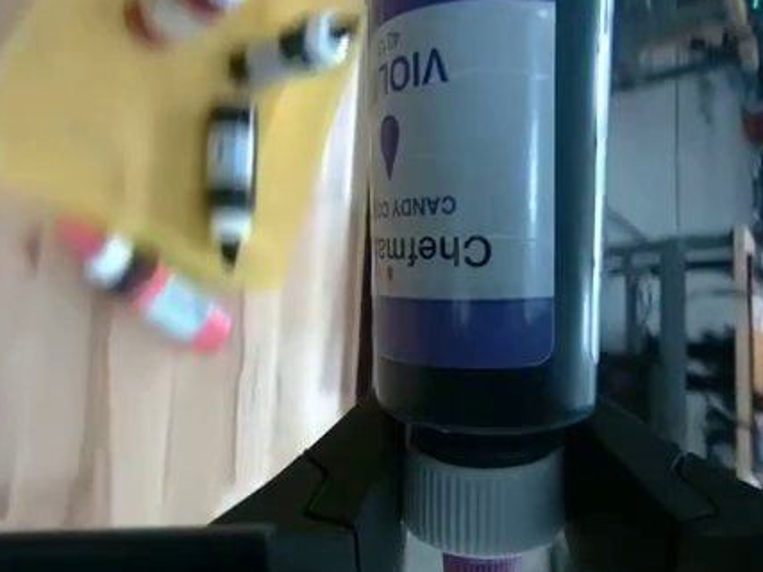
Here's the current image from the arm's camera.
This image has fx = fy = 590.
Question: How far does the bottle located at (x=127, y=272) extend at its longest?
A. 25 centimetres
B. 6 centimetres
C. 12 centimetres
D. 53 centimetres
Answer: C.

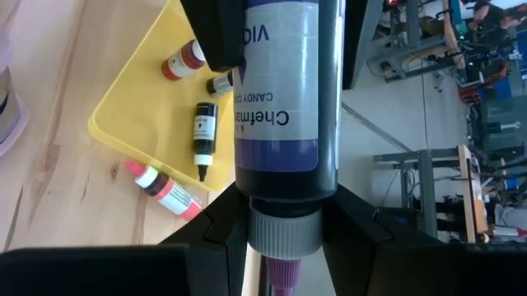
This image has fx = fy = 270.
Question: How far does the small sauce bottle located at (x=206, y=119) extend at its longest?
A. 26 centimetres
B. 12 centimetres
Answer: B.

